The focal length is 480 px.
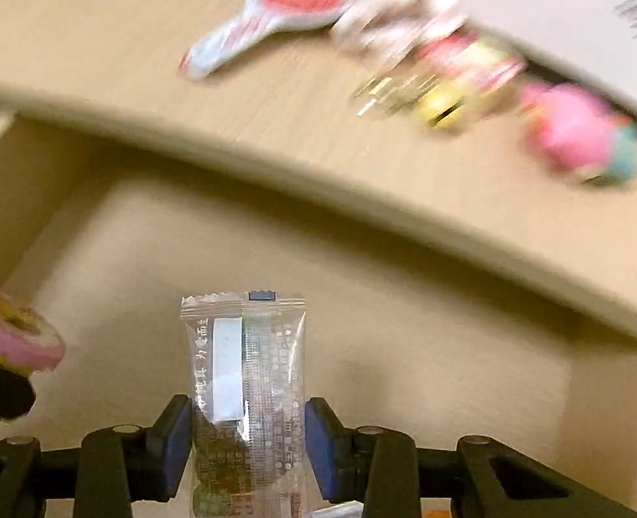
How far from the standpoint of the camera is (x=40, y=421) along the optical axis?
0.798ft

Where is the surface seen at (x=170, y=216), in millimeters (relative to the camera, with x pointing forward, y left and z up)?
(329, 103, 31)

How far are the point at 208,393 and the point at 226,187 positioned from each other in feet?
0.795

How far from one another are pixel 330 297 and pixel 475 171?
0.127m

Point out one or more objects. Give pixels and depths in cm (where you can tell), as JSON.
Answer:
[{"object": "pink toy", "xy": [573, 133], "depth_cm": 20.7}, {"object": "clear snack packet", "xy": [247, 408]}, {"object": "wooden tabletop", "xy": [109, 4], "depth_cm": 28.5}]

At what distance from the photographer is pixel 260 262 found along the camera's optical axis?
1.036 feet

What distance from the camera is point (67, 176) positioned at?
0.320 m

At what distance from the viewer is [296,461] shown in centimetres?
12.9

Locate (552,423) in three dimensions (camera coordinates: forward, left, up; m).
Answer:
(0.278, -0.157, -0.102)

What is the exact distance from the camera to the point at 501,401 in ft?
0.932

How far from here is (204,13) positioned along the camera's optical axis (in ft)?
0.923

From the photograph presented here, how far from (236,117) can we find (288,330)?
132mm

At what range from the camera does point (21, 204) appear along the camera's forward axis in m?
0.282

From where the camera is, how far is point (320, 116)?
0.236 meters

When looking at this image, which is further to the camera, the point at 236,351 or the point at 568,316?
the point at 568,316

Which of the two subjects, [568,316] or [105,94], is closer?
[105,94]

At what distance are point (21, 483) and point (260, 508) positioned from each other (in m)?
0.080

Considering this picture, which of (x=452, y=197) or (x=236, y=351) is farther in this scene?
(x=452, y=197)
